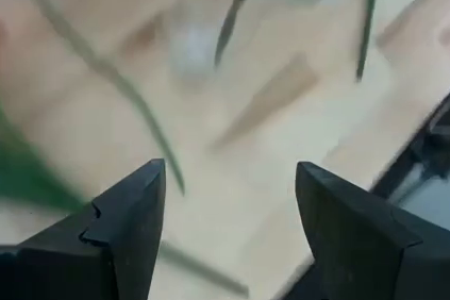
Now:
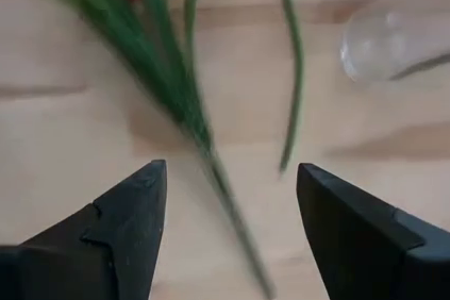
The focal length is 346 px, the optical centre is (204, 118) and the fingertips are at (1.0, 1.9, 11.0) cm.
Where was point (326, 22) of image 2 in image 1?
[138, 49]
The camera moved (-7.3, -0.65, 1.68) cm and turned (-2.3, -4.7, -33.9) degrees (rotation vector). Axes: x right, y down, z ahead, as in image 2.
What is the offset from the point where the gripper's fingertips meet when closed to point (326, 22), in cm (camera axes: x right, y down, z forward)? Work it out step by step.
Same point in image 1: (138, 49)
Lens distortion: small
Without the rotation = (138, 49) rotated by (2.3, 4.7, 33.9) degrees = (219, 19)
Disparity in x = 219 - 326 = -107 px
Pixels from centre = 219 - 204 = 15 px
Depth = (focal length * move right - pixels from centre * move ahead) / disparity = (346 * (-7.3) - 15 * 1.68) / (-107) = (-2525.8 - 25.2) / (-107) = -2551 / (-107) = 23.8 cm
Right of the camera = (x - centre x) * depth / focal length = (326 - 204) * 23.8 / 346 = 8.4 cm
Down from the camera = (y - centre y) * depth / focal length = (22 - 118) * 23.8 / 346 = -6.6 cm
From the fingertips = (right, down, depth) - fingertips = (8.4, -6.6, 23.8) - (1.0, 1.9, 11.0) = (7.4, -8.5, 12.8) cm
If I closed now, would that point be between the fingertips? no
